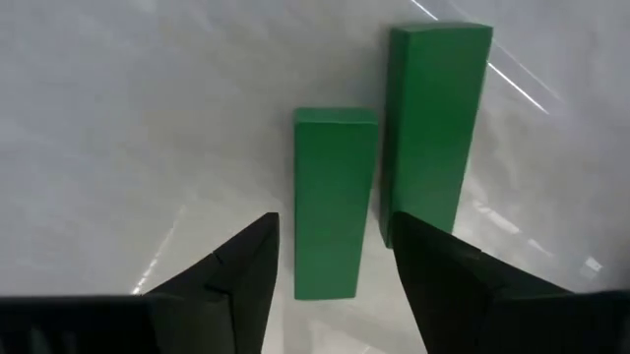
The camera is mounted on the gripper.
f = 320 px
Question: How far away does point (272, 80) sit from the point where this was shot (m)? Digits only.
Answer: 0.104

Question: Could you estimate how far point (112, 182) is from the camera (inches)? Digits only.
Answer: 4.7

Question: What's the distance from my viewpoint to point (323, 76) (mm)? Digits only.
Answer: 105

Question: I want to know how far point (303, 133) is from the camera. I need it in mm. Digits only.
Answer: 97

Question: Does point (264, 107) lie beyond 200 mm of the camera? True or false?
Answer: false

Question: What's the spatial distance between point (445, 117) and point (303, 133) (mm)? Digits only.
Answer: 44

